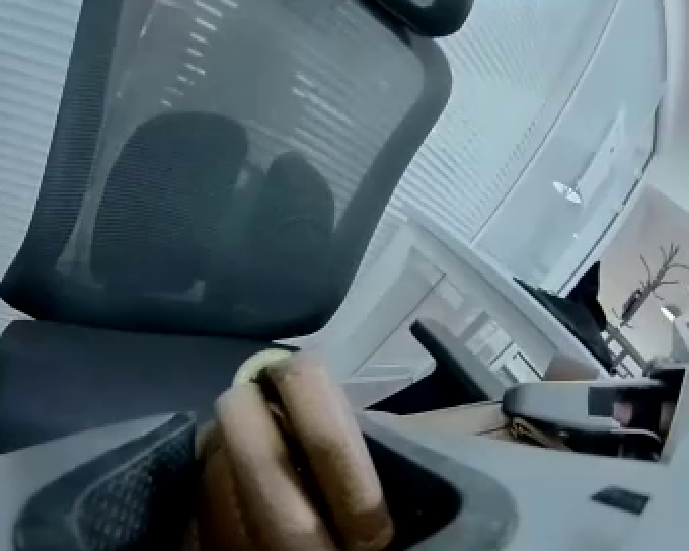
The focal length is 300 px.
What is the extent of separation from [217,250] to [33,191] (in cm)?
34.6

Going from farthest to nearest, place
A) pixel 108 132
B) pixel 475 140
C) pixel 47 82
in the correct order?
pixel 475 140 → pixel 47 82 → pixel 108 132

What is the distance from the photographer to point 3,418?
0.563ft

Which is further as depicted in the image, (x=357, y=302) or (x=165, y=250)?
(x=357, y=302)

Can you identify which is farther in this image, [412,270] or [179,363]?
[412,270]

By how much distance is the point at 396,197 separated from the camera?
0.748 meters

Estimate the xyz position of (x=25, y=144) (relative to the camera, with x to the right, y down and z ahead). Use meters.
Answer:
(-0.459, -0.198, 0.273)

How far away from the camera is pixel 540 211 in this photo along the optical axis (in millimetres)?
1253

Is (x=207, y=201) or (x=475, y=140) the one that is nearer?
(x=207, y=201)

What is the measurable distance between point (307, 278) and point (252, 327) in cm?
11.9

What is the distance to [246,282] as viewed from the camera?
1.334 ft

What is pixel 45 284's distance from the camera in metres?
0.230

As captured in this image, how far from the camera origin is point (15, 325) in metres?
0.237

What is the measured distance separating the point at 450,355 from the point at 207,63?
1.495ft

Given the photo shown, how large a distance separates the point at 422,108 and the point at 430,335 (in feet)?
1.150

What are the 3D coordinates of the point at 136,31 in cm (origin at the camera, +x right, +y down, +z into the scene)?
(-18.1, -23.4, 19.4)

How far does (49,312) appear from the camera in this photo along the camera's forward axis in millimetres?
257

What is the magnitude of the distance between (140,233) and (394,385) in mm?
1535

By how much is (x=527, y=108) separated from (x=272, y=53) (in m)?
0.844

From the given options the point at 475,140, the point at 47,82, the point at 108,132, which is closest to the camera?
the point at 108,132

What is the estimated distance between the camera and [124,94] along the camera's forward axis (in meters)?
0.211

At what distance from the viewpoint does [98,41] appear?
17.2 centimetres

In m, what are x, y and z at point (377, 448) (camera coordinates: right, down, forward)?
(0.012, 0.053, 0.089)
